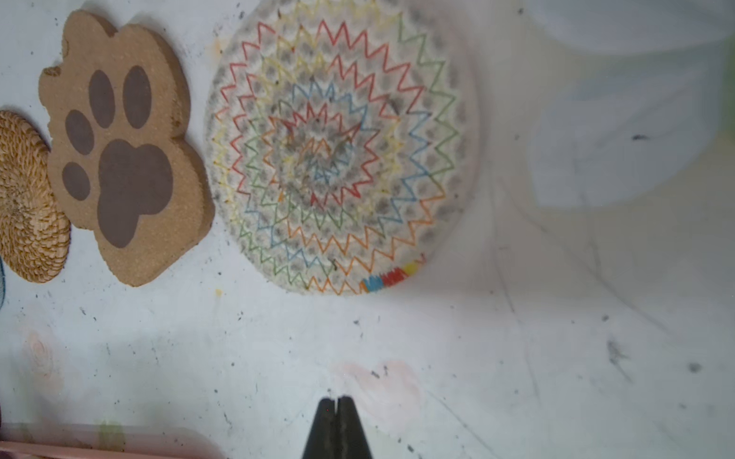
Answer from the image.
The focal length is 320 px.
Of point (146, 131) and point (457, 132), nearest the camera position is point (457, 132).
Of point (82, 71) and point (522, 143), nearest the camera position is point (522, 143).
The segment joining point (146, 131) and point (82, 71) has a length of 5.0 cm.
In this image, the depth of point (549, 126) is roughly 9.6 cm.
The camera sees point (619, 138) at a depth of 9.2 cm.
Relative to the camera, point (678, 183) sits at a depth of 9.0 cm.
